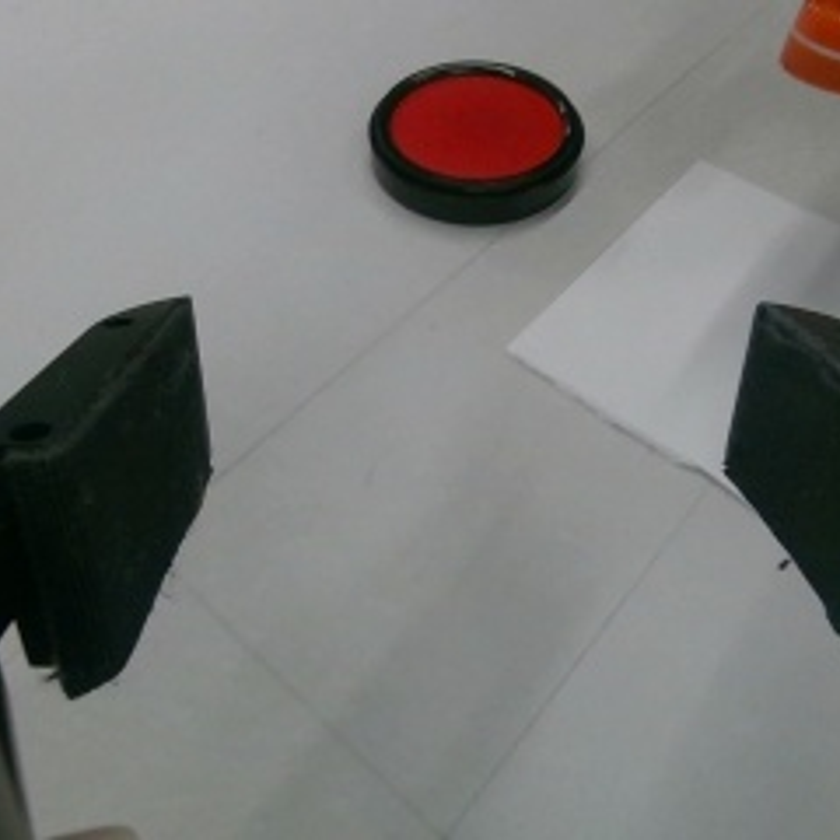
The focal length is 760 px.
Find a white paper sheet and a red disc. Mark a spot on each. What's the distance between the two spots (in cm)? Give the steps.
White paper sheet: pixel (638, 337), depth ~ 21.1 cm
Red disc: pixel (477, 131), depth ~ 24.2 cm
Offset across the image ~ 8.1 cm
Depth offset = 24.2 - 21.1 = 3.1 cm
Distance = sqrt(offset across the image**2 + depth offset**2) = sqrt(8.1**2 + 3.1**2) = 8.7 cm
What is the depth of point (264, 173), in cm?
25.1
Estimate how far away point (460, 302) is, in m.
0.22
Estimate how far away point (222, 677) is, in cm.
16.1
